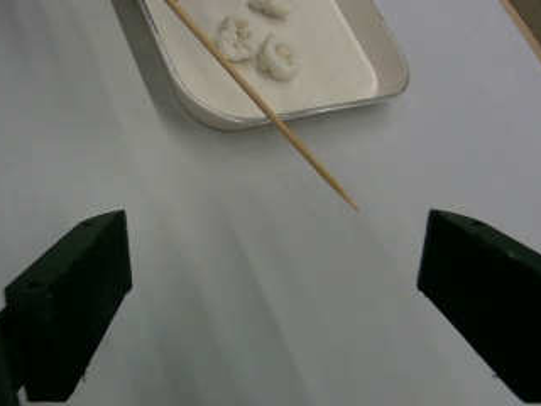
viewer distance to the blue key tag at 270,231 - not in view
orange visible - NO
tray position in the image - 222,114
